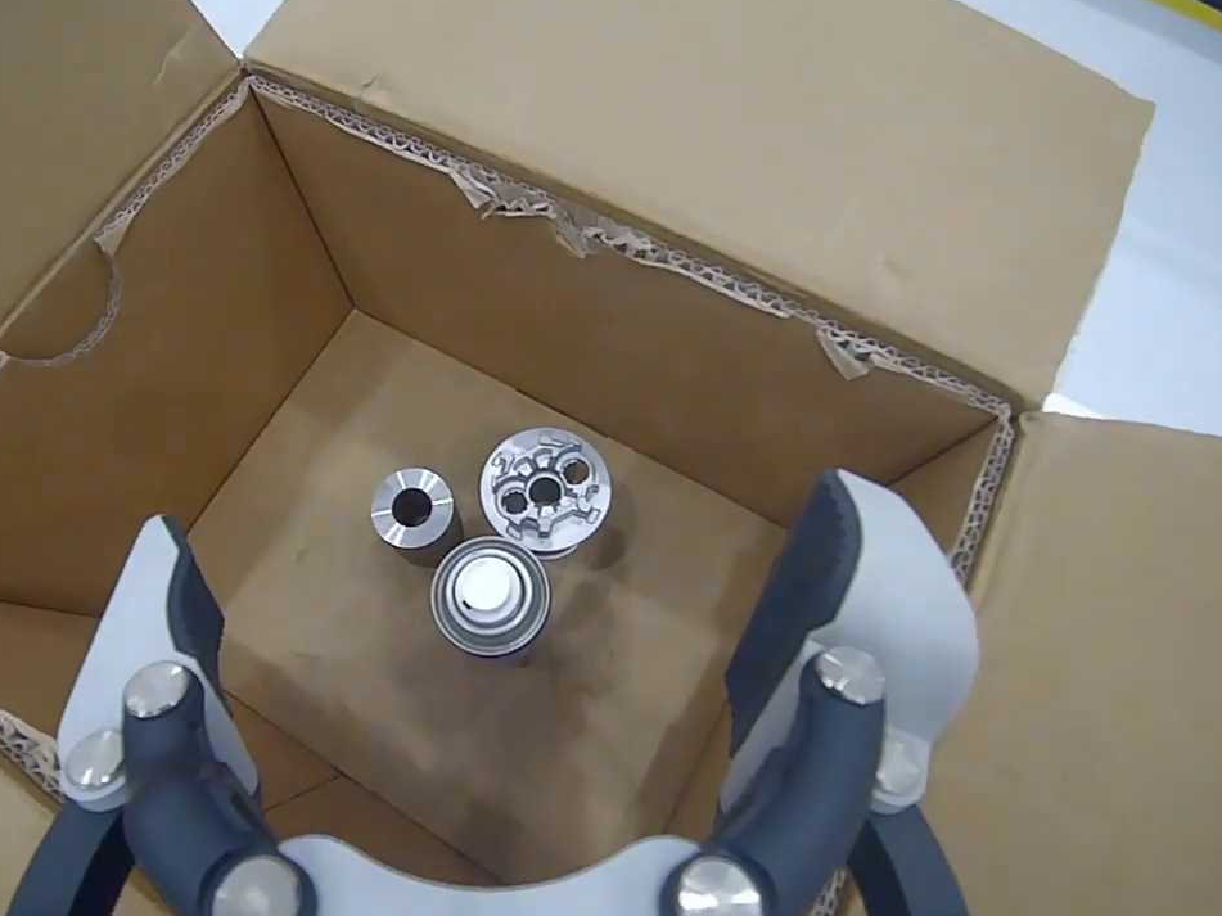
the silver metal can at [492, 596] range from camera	10 inches
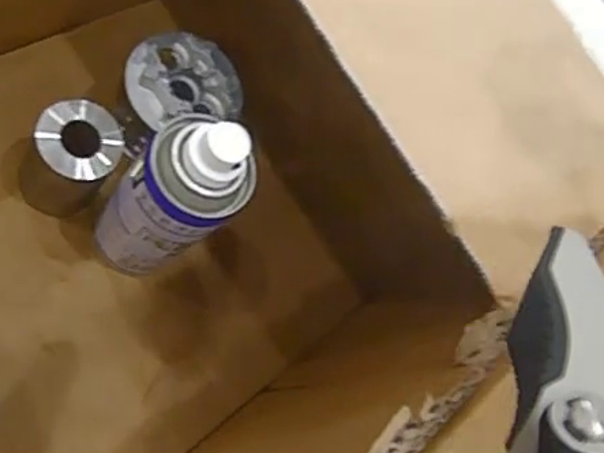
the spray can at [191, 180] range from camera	10 inches
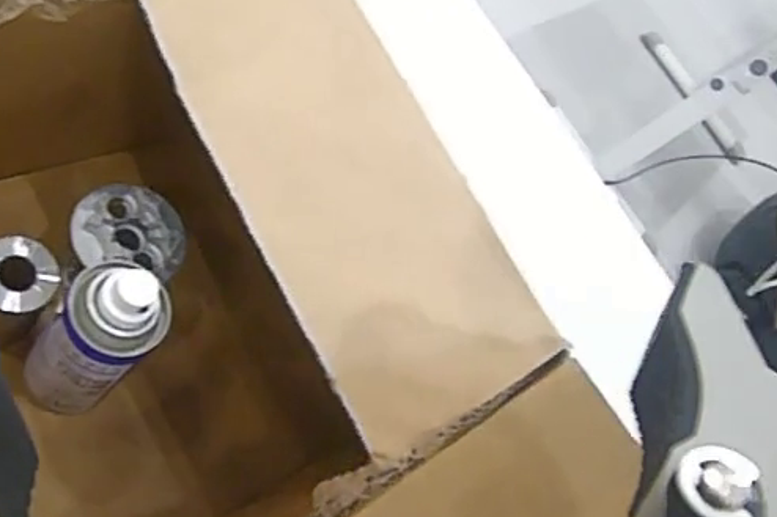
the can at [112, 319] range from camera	12 inches
